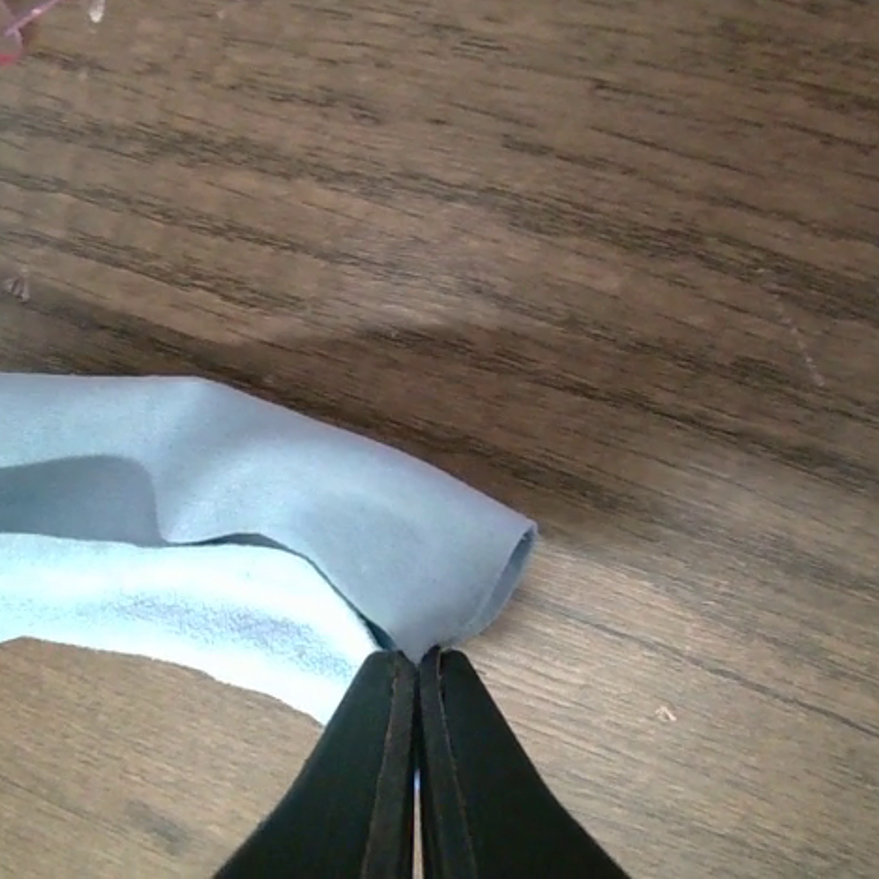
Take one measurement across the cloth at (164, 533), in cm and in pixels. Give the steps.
Physical span ~ 4.6 cm
Opposite edges: (155, 656), (177, 380)
Span in pixels = sqrt((177 - 155)**2 + (656 - 380)**2) = 277 px
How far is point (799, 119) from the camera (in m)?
0.09
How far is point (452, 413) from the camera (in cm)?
11.5
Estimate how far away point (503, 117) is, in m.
0.10
